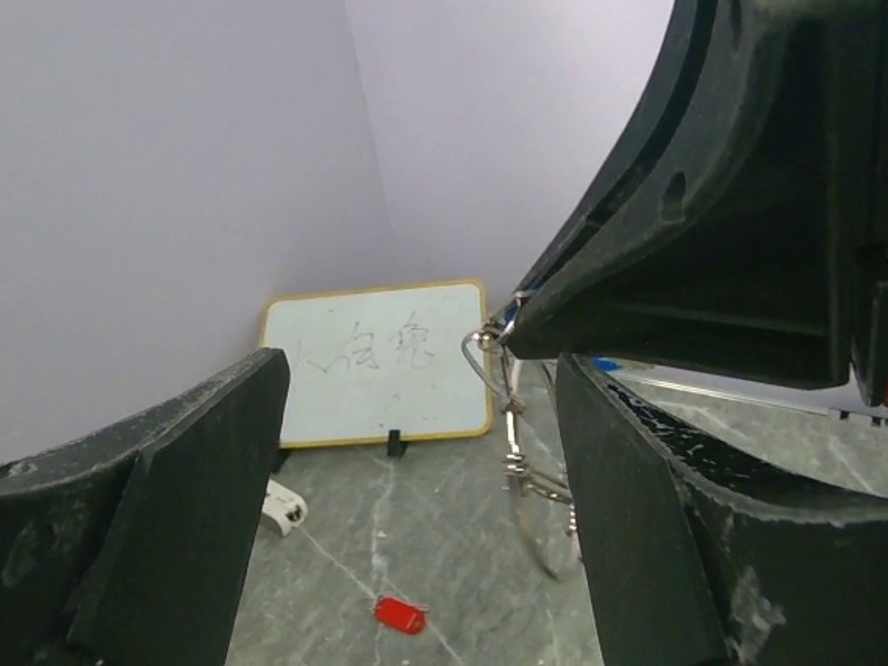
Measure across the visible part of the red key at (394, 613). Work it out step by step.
True size ≈ 4.6 cm
Opposite edges: (376, 606), (424, 625)
Size in the image = √((424 - 376)² + (625 - 606)²) = 52 px
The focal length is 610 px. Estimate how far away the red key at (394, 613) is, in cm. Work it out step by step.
Depth = focal length × true size / size in the image = 610 × 4.6 / 52 = 54.0 cm
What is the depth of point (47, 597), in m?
0.07
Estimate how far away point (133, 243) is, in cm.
66.1
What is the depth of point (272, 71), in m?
0.77
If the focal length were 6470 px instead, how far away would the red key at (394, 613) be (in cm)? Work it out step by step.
Depth = focal length × true size / size in the image = 6470 × 4.6 / 52 = 572.3 cm
